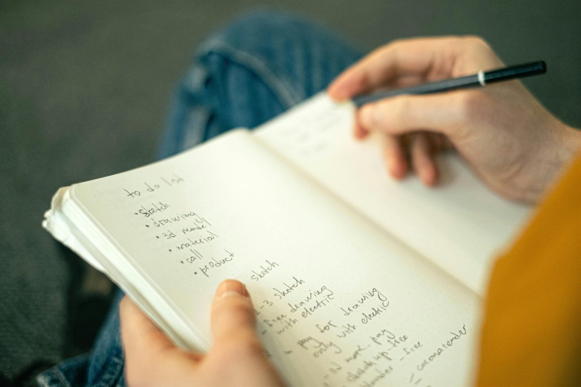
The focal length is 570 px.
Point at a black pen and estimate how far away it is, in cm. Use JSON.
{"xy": [461, 81], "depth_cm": 37.2}
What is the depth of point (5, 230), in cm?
48.5
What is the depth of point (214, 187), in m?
0.333
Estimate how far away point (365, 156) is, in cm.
41.9
